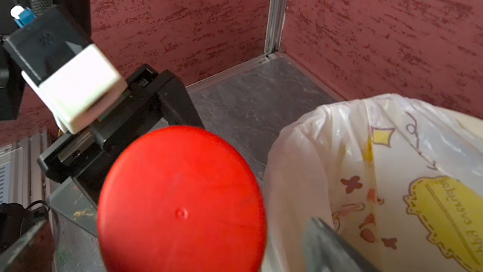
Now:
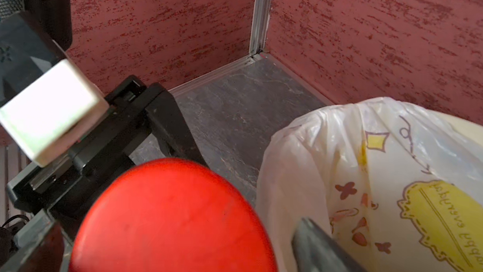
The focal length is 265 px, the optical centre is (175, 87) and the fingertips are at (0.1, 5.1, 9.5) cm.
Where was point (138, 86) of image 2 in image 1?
[151, 73]
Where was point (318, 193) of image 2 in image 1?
[320, 184]
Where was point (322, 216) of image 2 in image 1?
[324, 209]
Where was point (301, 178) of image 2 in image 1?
[304, 169]
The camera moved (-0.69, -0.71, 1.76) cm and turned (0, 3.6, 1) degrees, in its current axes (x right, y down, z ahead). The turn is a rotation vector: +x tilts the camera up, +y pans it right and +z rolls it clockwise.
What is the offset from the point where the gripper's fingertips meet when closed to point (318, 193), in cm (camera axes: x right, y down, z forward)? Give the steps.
Match in image 1: (320, 184)
Lens distortion: small
Without the rotation = (320, 184) rotated by (0, -3.6, -1) degrees = (301, 179)
Parallax in x = 301 - 318 = -17 px
Pixels from centre = 301 - 175 = 126 px
Depth = (focal length * move right - pixels from centre * move ahead) / parallax = (265 * (-0.69) - 126 * 1.76) / (-17) = (-182.85 - 221.76) / (-17) = -404.61 / (-17) = 23.8 cm
Right of the camera ~ 12.8 cm
Down from the camera ~ 8.9 cm
From the fingertips = (right, down, depth) - fingertips = (12.8, 8.9, 23.8) - (0.1, 5.1, 9.5) = (12.7, 3.8, 14.3) cm
Between the fingers? no
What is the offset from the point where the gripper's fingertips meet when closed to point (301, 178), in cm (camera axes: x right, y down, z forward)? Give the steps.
Match in image 1: (304, 169)
Lens distortion: small
Without the rotation = (304, 169) rotated by (0, -3.6, -1) degrees = (285, 165)
Parallax in x = 285 - 301 = -16 px
Pixels from centre = 285 - 175 = 110 px
Depth = (focal length * move right - pixels from centre * move ahead) / parallax = (265 * (-0.69) - 110 * 1.76) / (-16) = (-182.85 - 193.6) / (-16) = -376.45 / (-16) = 23.5 cm
Right of the camera ~ 11.2 cm
Down from the camera ~ 7.6 cm
From the fingertips = (right, down, depth) - fingertips = (11.2, 7.6, 23.5) - (0.1, 5.1, 9.5) = (11.1, 2.5, 14.0) cm
Between the fingers? no
